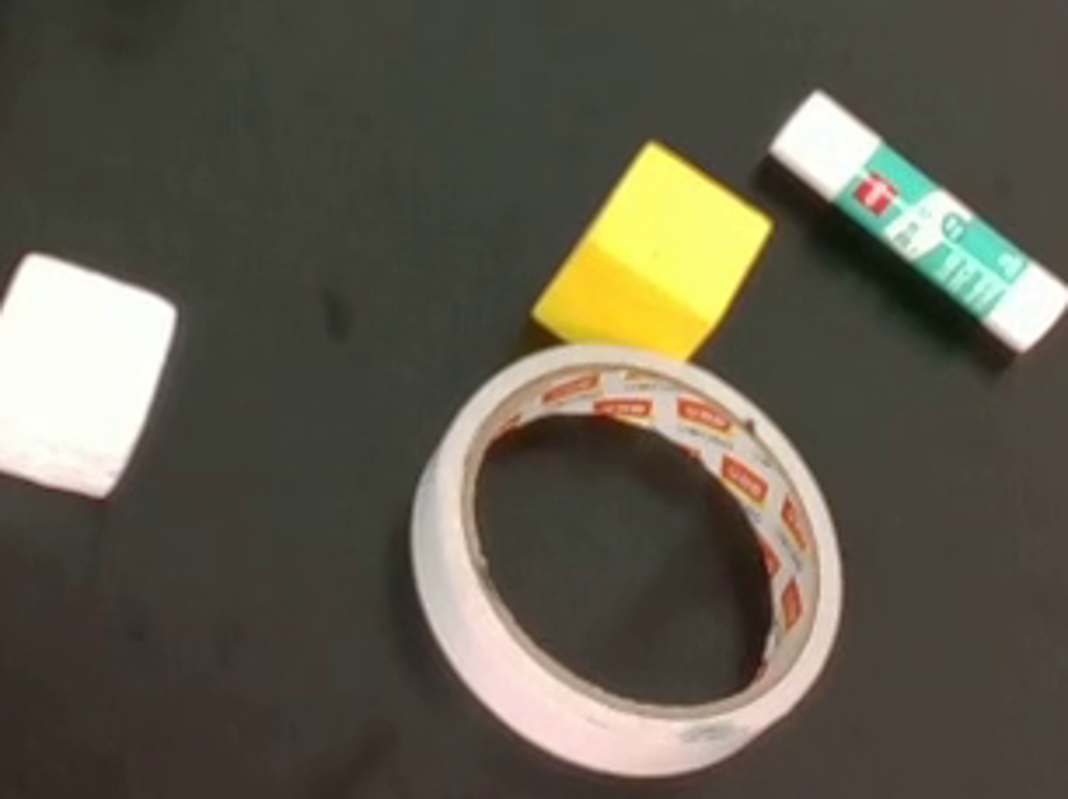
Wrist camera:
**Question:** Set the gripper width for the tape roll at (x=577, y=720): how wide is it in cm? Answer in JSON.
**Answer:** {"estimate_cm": 9.1}

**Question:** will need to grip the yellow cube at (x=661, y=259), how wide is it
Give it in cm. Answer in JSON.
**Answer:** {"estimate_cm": 3.5}

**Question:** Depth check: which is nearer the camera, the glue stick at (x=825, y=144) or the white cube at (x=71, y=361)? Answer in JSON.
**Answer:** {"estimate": "white cube"}

